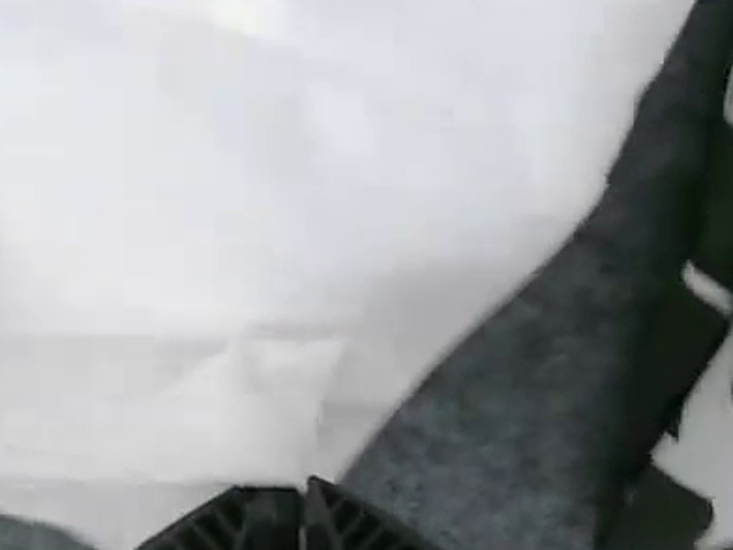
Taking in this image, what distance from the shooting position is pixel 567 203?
140 mm

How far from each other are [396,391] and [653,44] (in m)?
0.068

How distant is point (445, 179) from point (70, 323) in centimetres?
6.1

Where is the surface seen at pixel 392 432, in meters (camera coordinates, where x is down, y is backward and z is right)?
(0.028, -0.148, 0.005)

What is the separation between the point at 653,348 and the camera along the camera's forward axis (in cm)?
14.7

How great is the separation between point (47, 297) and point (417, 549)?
6.6 cm

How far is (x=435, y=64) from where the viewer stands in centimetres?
12.7

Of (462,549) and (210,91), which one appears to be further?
(462,549)

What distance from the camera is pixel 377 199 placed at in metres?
0.129

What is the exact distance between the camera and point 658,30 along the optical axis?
137mm

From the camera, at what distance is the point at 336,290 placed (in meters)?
0.132

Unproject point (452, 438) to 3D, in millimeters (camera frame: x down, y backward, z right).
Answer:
(29, -150, 15)

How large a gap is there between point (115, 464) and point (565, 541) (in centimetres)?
8.3

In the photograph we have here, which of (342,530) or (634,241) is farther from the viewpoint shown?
(634,241)

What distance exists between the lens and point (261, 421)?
134mm

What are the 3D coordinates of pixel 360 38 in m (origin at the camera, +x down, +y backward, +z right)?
(-0.034, -0.124, -0.001)

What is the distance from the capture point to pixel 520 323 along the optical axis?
147 mm

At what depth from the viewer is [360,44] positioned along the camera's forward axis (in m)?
0.124

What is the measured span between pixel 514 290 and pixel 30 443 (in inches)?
3.26

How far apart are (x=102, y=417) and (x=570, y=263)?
3.19 inches
